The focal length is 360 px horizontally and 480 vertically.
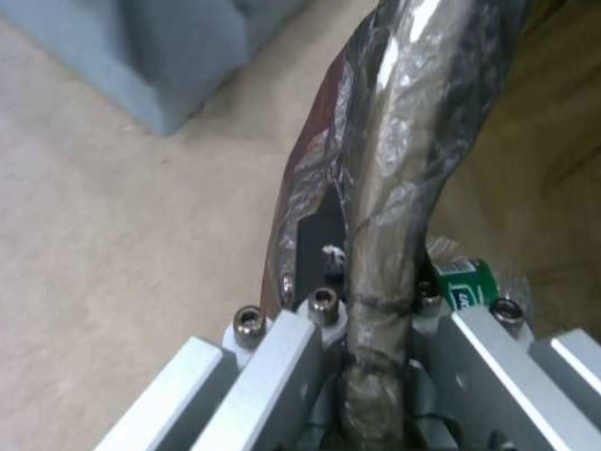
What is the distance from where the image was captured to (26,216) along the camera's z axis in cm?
45.0

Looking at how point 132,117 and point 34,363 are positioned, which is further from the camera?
point 132,117

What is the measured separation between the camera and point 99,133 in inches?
20.54

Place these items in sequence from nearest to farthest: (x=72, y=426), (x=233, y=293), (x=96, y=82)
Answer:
(x=72, y=426) → (x=233, y=293) → (x=96, y=82)

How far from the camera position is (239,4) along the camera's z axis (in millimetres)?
444

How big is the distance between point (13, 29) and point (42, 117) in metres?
0.17

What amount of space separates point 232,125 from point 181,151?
0.08m

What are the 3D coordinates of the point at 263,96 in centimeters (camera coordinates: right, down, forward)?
(-5.9, -15.7, 59.0)

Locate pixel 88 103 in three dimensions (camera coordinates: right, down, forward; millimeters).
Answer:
(-318, -138, 546)

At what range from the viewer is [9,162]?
48.3cm

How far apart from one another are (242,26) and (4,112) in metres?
0.38

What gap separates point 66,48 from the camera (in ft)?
1.69

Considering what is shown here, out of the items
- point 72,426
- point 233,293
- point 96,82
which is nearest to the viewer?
point 72,426

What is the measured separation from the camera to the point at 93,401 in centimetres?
36.6

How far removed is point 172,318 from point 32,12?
1.312ft

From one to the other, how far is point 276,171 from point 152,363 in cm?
25.1

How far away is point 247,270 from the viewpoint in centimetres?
45.4

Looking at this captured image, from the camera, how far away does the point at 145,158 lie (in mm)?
510

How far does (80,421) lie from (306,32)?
56.9cm

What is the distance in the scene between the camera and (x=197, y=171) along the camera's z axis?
1.670 ft

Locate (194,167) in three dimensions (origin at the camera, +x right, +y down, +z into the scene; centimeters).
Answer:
(-14.8, -6.1, 51.3)

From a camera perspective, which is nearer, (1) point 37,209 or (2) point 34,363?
(2) point 34,363

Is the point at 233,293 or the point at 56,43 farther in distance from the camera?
the point at 56,43
